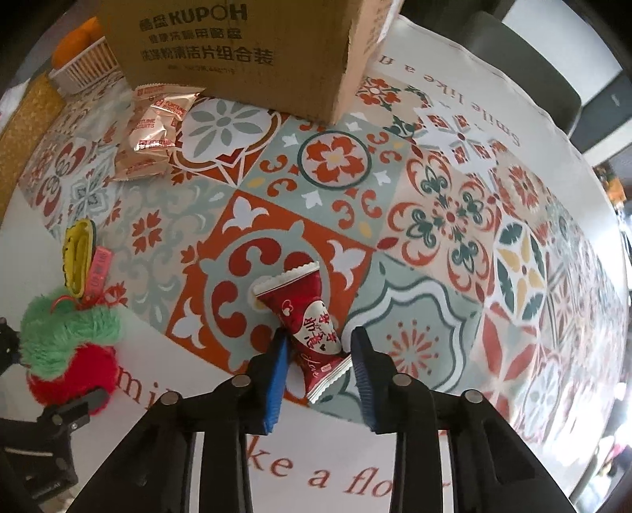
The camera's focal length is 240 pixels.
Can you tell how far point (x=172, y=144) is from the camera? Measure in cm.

Roughly 13.4 cm from the viewpoint.

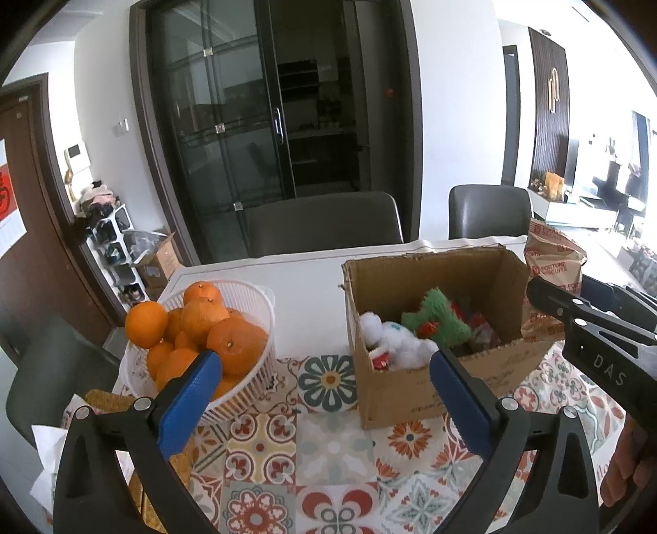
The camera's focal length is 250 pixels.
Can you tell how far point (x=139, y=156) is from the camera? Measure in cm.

Roughly 106.4 cm from the viewpoint.

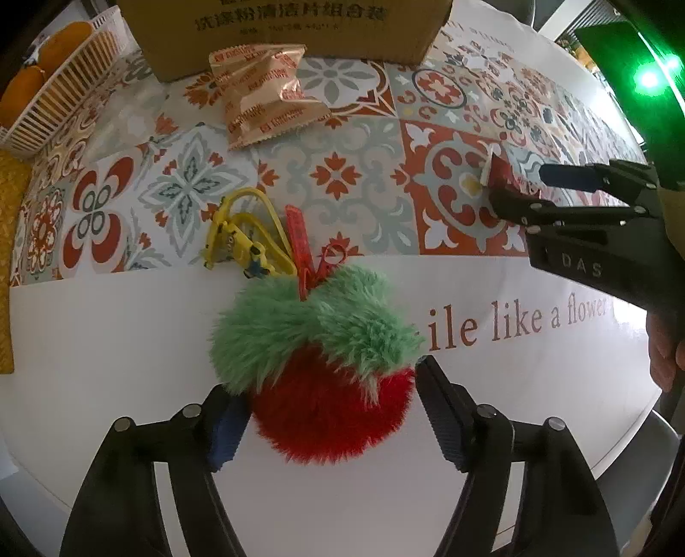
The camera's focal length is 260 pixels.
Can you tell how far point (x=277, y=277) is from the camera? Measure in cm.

Roughly 11.1 cm from the viewpoint.

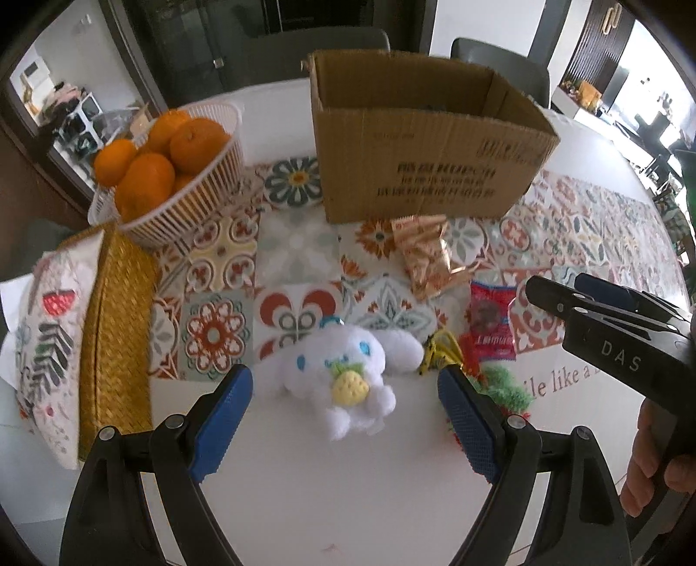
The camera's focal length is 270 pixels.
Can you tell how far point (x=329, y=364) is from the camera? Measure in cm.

Roughly 18.9 cm from the viewpoint.

